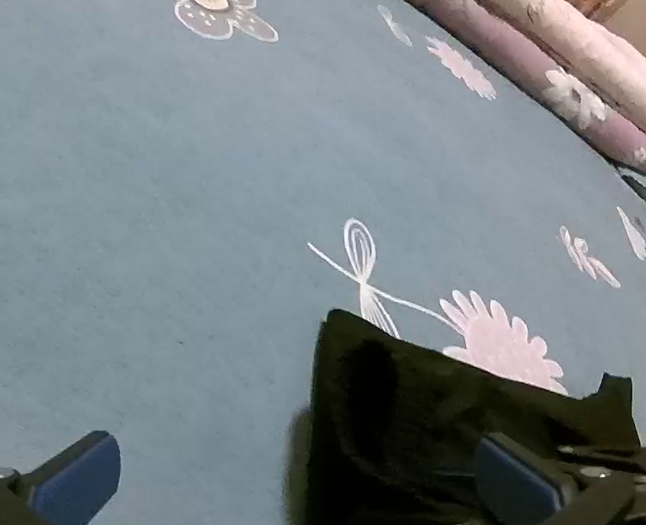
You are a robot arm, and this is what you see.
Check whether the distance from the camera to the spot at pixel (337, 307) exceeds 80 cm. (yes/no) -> No.
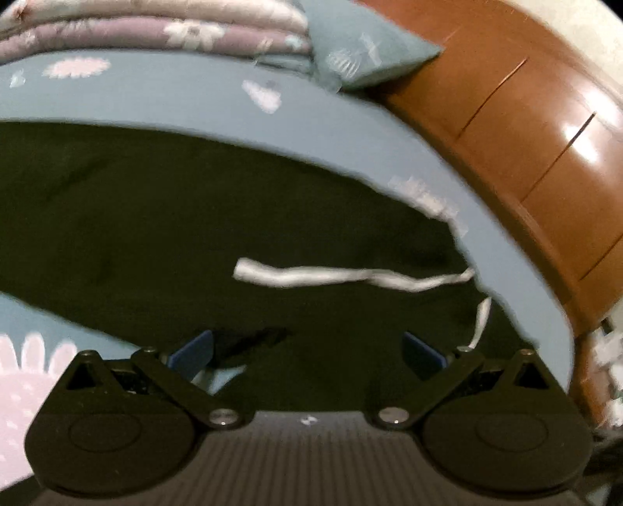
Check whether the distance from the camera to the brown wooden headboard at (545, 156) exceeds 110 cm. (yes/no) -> No.
